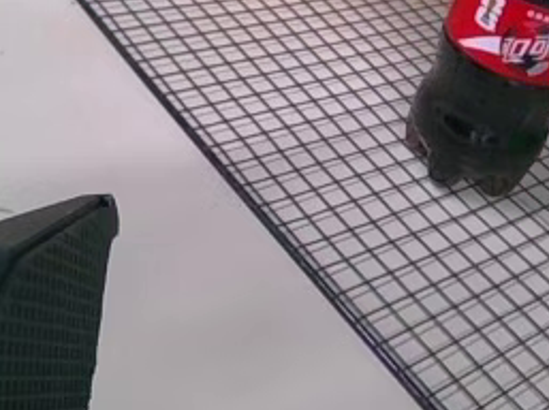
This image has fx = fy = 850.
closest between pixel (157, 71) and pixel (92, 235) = pixel (92, 235)
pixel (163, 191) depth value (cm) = 33.6
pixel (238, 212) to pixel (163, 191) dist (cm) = 3.1
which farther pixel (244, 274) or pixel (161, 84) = pixel (161, 84)
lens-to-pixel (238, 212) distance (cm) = 33.7
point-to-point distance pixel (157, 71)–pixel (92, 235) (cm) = 30.1
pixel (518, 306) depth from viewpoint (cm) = 33.8
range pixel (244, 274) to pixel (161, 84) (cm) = 11.3
